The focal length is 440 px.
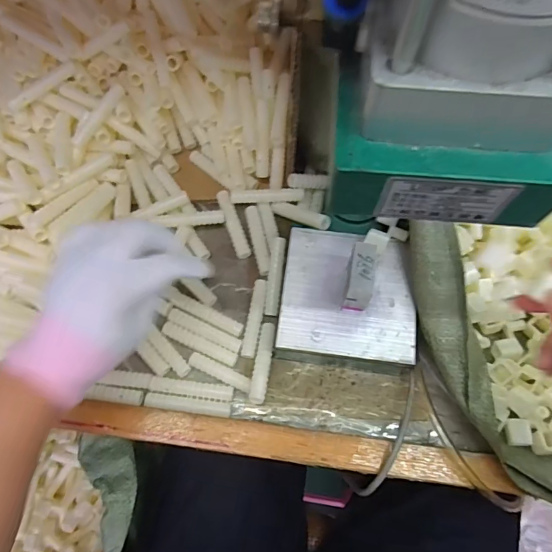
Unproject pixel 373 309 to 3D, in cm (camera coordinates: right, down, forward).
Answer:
(8.9, 3.1, 39.5)

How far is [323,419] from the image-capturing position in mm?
407

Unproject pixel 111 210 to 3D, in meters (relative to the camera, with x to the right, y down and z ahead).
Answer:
(-0.172, -0.069, 0.456)

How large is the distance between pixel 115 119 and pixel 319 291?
282 millimetres

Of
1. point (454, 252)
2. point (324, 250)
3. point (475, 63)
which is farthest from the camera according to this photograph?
point (324, 250)

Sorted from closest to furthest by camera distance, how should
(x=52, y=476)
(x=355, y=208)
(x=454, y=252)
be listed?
(x=355, y=208), (x=454, y=252), (x=52, y=476)

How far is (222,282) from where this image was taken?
466 mm

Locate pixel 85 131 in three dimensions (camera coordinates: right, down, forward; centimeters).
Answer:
(-19.6, -14.8, 44.8)

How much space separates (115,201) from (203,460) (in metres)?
0.296

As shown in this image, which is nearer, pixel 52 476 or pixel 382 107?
pixel 382 107

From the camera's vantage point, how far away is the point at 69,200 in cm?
44.2

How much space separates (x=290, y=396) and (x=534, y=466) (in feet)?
0.719

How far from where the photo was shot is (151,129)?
1.539 ft

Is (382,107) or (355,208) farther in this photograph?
(355,208)

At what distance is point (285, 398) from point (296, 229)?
164mm

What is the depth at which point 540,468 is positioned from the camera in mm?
374

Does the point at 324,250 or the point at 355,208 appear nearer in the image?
the point at 355,208

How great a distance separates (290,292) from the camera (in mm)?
402

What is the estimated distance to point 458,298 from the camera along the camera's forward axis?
371 mm

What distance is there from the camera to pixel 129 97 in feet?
1.607

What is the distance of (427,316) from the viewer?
380 mm

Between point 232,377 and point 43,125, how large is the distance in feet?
1.091

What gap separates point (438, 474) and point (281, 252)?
0.801 ft
